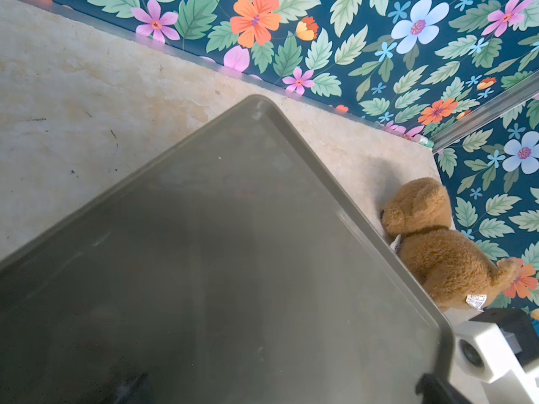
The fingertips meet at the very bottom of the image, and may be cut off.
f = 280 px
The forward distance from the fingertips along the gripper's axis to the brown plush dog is 0.316 metres.
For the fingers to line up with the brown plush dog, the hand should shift 0.247 metres right.
